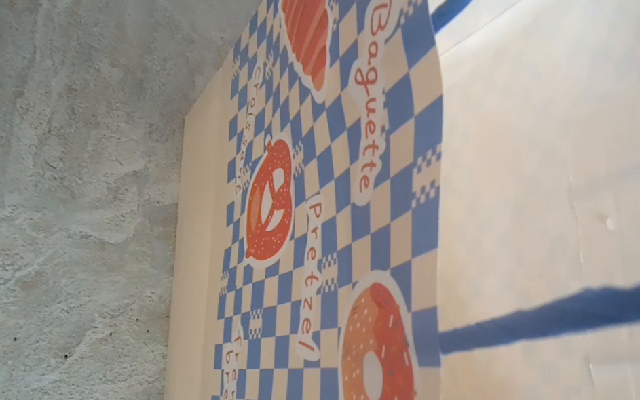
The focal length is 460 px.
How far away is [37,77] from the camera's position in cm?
33.5

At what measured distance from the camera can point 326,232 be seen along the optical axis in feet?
0.524

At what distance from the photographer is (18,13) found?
1.118ft

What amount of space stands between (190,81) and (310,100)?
0.226 m

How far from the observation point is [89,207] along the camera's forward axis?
326 mm

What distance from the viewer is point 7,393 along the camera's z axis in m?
0.281

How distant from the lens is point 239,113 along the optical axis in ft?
0.897

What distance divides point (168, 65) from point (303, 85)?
22.1 centimetres

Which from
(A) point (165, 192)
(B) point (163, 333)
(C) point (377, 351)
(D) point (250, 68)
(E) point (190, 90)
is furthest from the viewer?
(E) point (190, 90)

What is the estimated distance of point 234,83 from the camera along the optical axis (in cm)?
28.8

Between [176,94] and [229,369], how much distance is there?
22.0cm

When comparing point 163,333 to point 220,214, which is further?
point 163,333

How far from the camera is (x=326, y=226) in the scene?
0.160m

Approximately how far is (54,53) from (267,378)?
0.267 meters

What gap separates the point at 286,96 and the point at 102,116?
0.192 metres

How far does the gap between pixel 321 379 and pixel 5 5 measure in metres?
0.318

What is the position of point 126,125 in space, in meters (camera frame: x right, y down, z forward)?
(-0.129, -0.046, 0.351)

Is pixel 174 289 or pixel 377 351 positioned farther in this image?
pixel 174 289

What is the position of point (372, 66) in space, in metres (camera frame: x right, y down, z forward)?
(0.017, -0.038, 0.143)

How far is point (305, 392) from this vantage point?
155 millimetres

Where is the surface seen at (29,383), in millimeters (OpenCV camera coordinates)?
(-163, 100, 286)

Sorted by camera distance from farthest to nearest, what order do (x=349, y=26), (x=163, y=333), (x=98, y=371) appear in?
(x=163, y=333) → (x=98, y=371) → (x=349, y=26)

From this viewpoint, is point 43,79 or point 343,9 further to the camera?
point 43,79
